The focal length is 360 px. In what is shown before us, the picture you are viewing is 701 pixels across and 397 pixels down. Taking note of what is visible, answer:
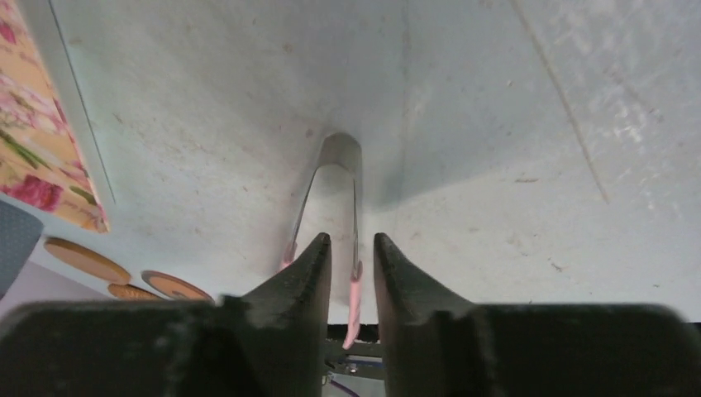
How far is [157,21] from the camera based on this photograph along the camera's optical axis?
0.11m

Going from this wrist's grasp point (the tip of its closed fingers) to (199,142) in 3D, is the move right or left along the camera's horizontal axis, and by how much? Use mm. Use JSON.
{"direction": "left", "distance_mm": 66}

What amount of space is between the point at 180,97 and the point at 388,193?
0.09 m

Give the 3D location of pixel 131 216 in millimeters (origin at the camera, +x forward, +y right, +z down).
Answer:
(249, -156, 12)

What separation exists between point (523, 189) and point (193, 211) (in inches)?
7.06

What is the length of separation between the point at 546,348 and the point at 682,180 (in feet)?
0.35

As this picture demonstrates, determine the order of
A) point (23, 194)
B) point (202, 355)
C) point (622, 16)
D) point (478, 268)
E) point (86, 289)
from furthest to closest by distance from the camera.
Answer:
point (86, 289)
point (23, 194)
point (478, 268)
point (622, 16)
point (202, 355)

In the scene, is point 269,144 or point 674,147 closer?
point 674,147

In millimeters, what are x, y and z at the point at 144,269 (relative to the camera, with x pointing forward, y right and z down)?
(358, -212, 71)

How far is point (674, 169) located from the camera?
99 mm

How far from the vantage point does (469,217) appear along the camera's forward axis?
5.59 inches

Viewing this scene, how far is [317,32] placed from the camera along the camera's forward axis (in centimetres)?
9.7

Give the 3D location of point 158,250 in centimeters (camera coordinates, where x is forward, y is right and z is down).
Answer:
(29.4, -16.2, 4.2)

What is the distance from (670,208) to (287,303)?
0.12m

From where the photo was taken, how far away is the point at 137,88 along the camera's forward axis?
0.450ft

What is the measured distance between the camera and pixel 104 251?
34.7 centimetres

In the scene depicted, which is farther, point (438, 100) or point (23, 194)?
point (23, 194)

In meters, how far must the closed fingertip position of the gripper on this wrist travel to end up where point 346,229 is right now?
0.03

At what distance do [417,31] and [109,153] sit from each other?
0.17m

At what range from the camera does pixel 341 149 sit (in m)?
0.13

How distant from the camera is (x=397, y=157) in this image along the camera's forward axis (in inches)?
4.98

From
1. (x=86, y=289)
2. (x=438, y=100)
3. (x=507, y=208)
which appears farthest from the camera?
(x=86, y=289)

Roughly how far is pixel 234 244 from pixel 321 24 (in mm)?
174

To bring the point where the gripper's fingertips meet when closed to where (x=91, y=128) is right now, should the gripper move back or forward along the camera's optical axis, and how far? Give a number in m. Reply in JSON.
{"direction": "forward", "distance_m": 0.018}

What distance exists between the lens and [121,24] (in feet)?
0.37

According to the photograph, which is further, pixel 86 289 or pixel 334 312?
pixel 86 289

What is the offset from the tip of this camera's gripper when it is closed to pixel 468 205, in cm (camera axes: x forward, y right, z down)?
(-1.3, 4.5, -1.5)
